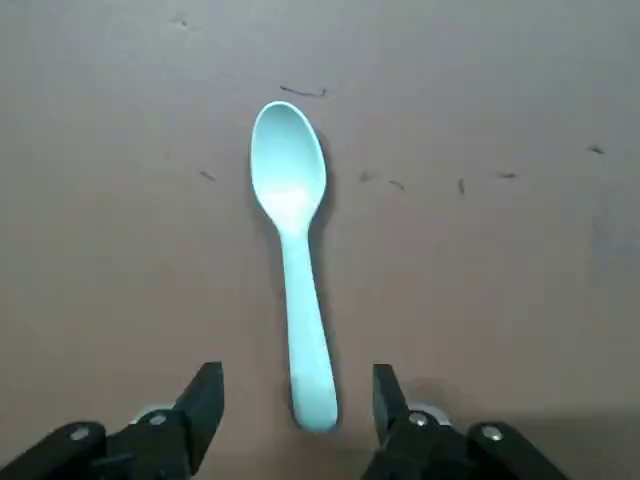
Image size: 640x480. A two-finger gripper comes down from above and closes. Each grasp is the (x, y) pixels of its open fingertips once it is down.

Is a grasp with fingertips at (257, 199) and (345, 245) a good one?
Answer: No

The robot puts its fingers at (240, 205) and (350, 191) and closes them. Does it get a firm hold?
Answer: Yes

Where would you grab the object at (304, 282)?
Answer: [[263, 279], [340, 278]]

